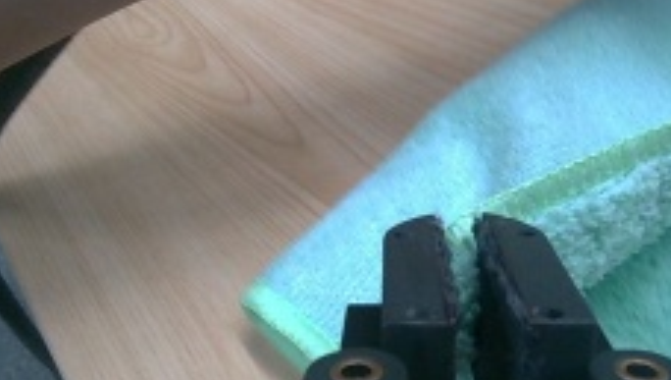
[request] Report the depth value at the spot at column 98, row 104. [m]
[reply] 0.287
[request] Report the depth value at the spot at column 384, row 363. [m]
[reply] 0.071
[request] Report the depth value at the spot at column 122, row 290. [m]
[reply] 0.200
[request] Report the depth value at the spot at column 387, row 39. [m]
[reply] 0.259
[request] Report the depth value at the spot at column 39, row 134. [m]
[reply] 0.282
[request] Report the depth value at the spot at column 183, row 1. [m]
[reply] 0.337
